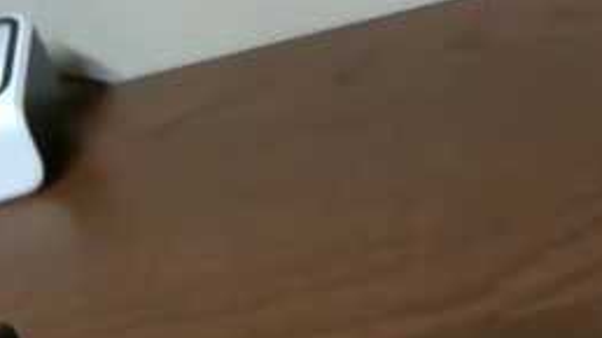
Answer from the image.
Measured in 3D, the distance from the surface at (474, 71) to the surface at (484, 143) is 8.7 cm.
In the comparison between the surface at (596, 241) and the surface at (474, 71), the closer to the camera is the surface at (596, 241).
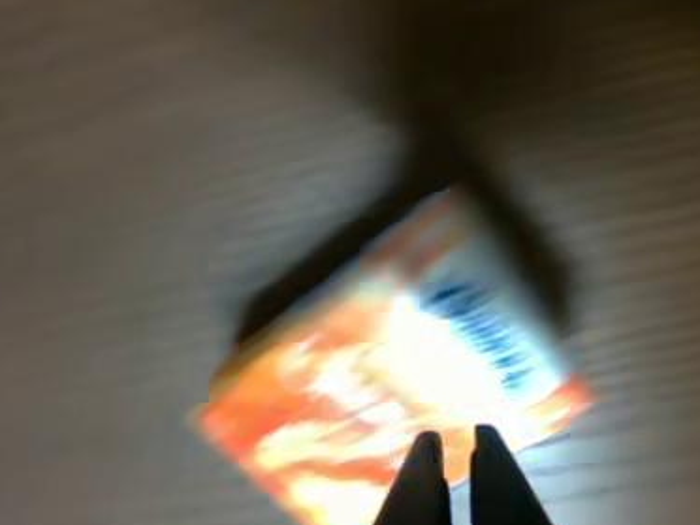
Measured in 3D, the distance from the surface at (685, 66) to the surface at (648, 134) is 1.6 cm.
